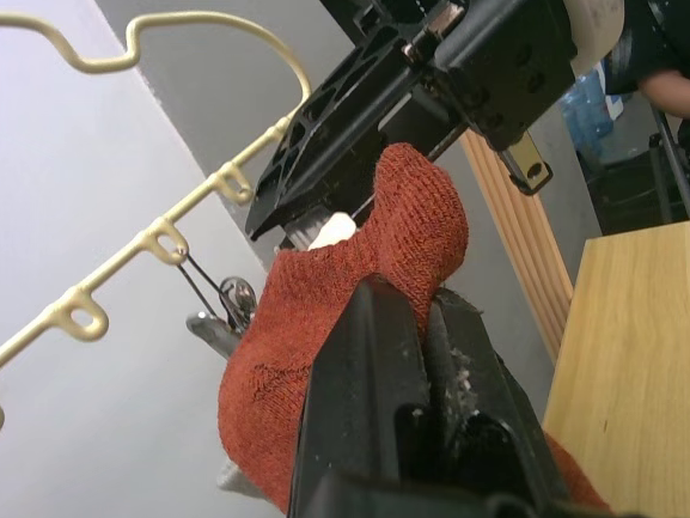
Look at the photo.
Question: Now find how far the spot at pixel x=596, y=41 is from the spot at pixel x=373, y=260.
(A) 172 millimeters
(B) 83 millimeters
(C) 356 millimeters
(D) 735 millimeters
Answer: (B) 83 millimeters

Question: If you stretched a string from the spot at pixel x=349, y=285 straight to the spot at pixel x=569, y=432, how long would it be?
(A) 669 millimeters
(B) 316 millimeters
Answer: (B) 316 millimeters

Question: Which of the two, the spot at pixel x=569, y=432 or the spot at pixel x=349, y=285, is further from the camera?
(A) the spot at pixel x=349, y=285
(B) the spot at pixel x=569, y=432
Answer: (B) the spot at pixel x=569, y=432

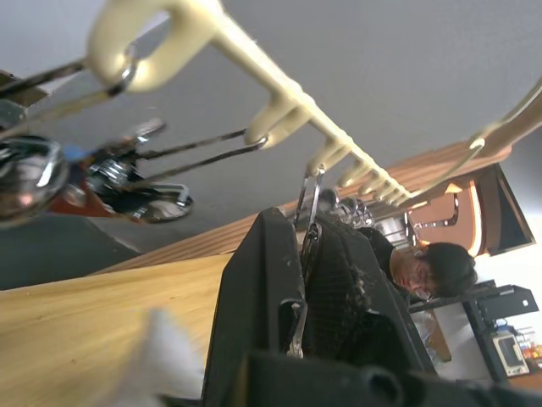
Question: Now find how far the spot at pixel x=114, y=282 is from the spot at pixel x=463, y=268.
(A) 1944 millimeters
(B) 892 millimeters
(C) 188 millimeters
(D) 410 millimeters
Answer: (B) 892 millimeters

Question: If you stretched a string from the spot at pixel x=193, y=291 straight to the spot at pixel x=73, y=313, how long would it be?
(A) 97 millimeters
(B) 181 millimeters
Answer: (B) 181 millimeters

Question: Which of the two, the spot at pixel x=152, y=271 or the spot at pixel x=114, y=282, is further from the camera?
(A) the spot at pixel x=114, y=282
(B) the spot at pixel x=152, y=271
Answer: (B) the spot at pixel x=152, y=271

